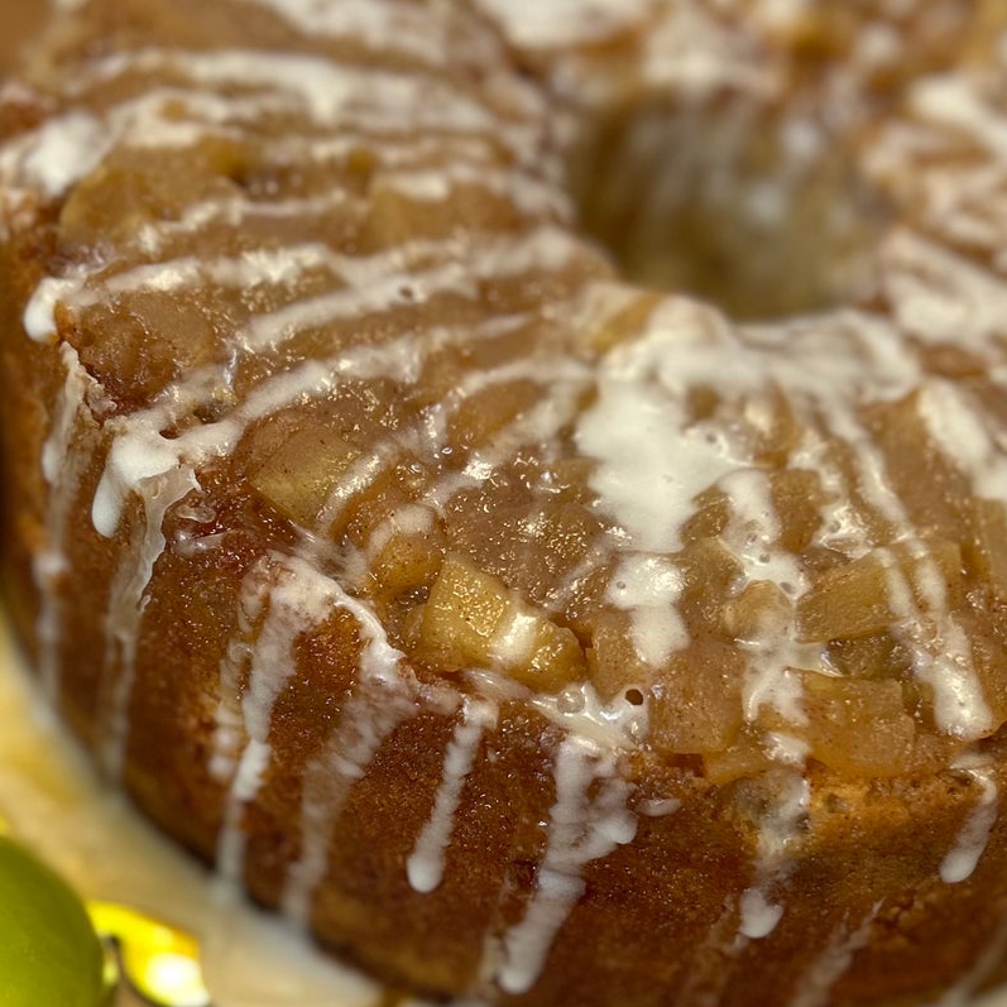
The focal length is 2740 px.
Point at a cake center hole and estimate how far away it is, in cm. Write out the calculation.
Location: (730, 206)
Endpoints: (575, 162), (877, 248)
Size in the image = sqrt((877 - 575)^2 + (248 - 162)^2) = 314 px
Physical size ≈ 5.6 cm
Depth = focal length * physical size / size in the image = 2740 * 5.6 / 314 = 48.9 cm
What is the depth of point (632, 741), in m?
0.377
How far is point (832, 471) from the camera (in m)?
0.404
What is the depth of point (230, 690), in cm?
39.8
